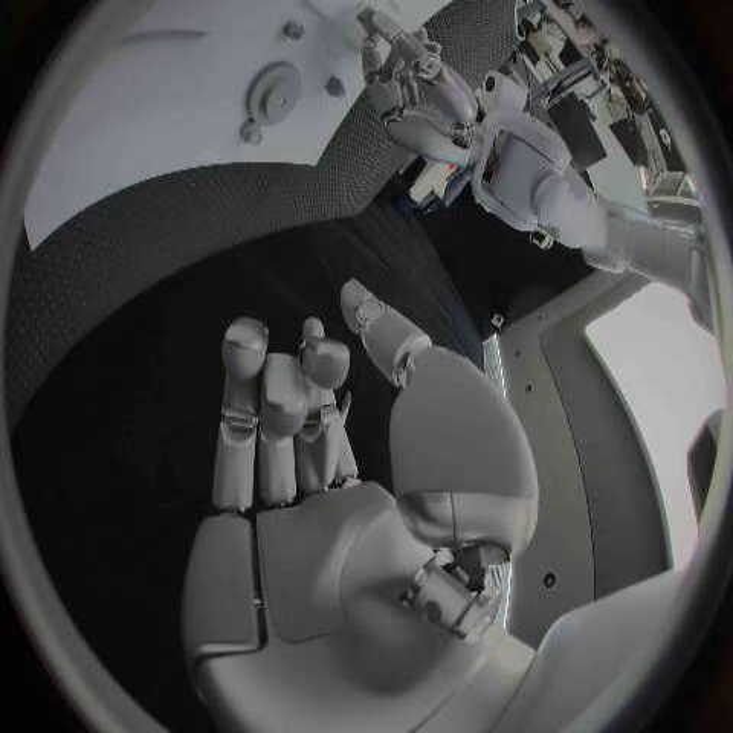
Tell me if the point at (478, 242) is beyond 1000 mm from the camera.
=> Yep.
depth from camera for the point at (289, 194)
Answer in millimetres.
=> 314
the depth at the point at (216, 197)? Answer in millimetres.
=> 191
